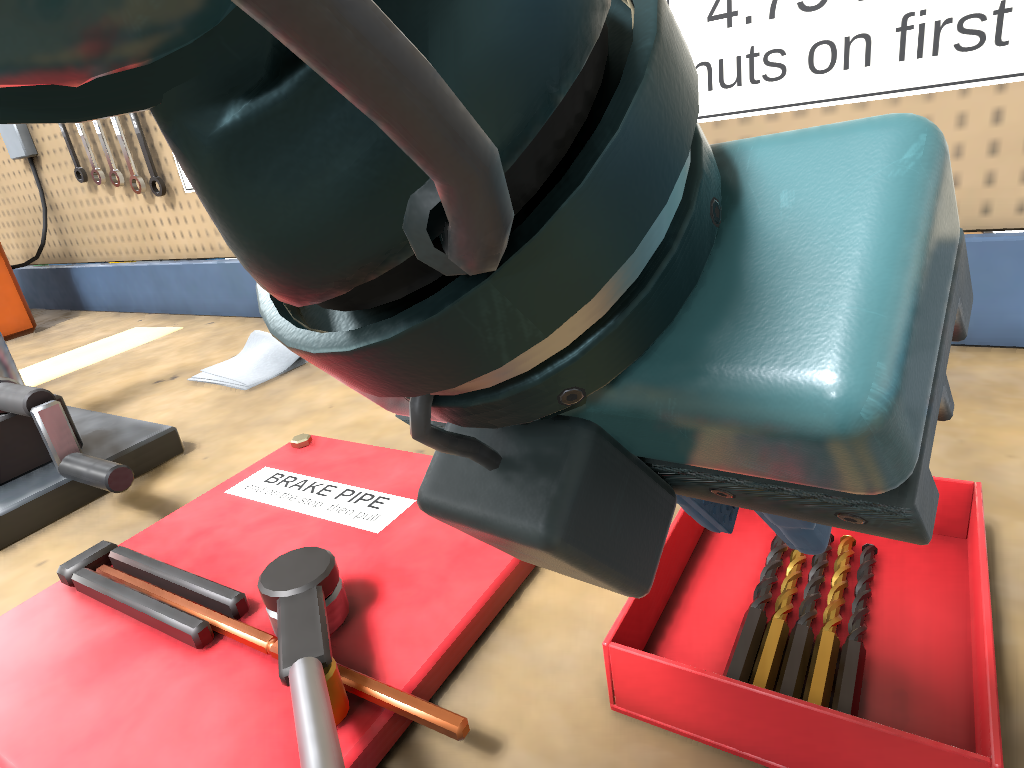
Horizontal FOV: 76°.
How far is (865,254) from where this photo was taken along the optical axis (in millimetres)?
78

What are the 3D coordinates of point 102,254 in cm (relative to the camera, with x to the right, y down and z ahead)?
(-83.6, -26.4, 133.9)

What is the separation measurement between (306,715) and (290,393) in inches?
21.66

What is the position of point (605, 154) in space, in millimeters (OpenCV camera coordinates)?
(10, -23, 67)

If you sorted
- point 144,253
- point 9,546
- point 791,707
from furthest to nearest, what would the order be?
point 144,253 > point 9,546 > point 791,707

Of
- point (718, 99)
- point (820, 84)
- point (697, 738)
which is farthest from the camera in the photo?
point (718, 99)

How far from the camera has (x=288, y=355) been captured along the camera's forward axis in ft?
2.752

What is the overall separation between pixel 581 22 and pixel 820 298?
4.2 cm

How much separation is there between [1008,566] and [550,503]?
14.26 inches

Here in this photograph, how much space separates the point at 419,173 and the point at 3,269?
4.994ft

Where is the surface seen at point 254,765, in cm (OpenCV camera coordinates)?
(-10.8, 16.0, 27.5)

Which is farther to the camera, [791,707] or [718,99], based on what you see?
[718,99]

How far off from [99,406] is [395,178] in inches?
35.43

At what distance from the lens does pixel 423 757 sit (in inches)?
11.41

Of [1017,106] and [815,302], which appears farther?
[1017,106]

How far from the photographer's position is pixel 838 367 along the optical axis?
7.3cm

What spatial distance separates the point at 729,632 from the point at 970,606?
114mm

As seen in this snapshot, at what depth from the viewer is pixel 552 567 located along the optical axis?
4.74 inches

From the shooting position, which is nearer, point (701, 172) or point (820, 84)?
point (701, 172)

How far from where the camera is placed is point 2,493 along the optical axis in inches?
21.31

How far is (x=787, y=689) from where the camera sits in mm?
280

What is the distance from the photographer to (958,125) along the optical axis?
0.555m

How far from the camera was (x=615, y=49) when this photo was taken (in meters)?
0.082
